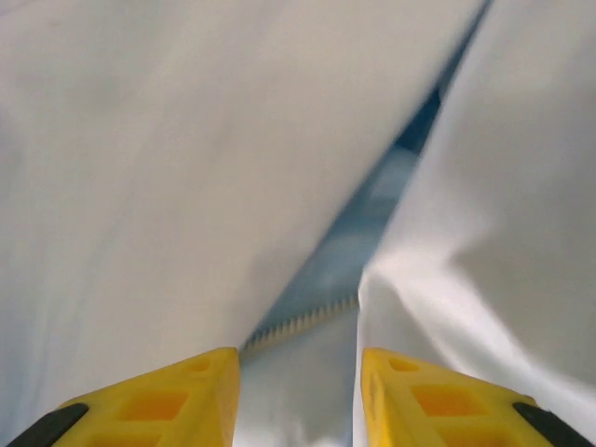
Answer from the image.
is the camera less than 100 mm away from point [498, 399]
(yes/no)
yes
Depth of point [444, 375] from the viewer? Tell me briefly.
Point [444, 375] sits about 74 mm away.
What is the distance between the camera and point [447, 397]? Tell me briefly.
I'd estimate 72 mm.
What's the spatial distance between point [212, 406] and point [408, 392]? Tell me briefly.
Around 37 mm, point to point.
